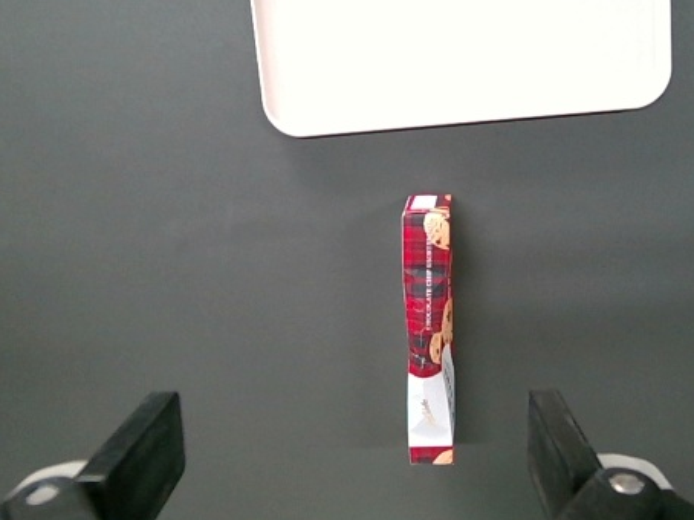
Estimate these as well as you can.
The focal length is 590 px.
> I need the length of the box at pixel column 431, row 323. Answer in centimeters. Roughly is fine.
About 24 cm.
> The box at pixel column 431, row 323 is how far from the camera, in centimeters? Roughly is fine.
About 49 cm.
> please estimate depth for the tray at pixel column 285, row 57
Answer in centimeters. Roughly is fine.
About 54 cm.
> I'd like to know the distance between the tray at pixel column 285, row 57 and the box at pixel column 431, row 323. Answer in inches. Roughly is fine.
About 11 in.
